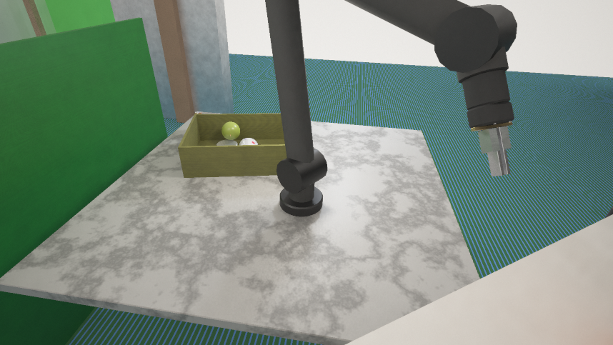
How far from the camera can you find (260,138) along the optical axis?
4.568ft

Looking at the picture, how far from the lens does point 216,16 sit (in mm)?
2546

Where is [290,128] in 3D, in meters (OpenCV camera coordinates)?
(-0.045, -0.119, 0.861)

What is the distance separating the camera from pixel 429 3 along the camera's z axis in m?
0.575

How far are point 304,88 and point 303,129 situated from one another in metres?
0.108

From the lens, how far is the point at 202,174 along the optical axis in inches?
44.14

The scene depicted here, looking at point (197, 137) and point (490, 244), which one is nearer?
point (197, 137)

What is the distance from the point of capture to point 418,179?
1166mm

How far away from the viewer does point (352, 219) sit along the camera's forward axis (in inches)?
37.83

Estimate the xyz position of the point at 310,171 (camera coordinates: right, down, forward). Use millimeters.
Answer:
(10, -4, 903)

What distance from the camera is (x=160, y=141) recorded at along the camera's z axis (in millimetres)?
1708

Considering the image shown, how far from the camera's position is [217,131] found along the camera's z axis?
53.26 inches

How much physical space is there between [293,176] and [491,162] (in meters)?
0.486

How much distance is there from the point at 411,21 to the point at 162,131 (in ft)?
4.877

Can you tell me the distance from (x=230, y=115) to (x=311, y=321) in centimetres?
91.0

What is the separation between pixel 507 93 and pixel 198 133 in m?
1.111

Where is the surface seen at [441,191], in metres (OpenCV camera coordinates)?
(0.460, 0.066, 1.104)

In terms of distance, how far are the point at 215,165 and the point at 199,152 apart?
6.9 cm

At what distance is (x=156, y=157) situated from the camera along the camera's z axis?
123.5 centimetres
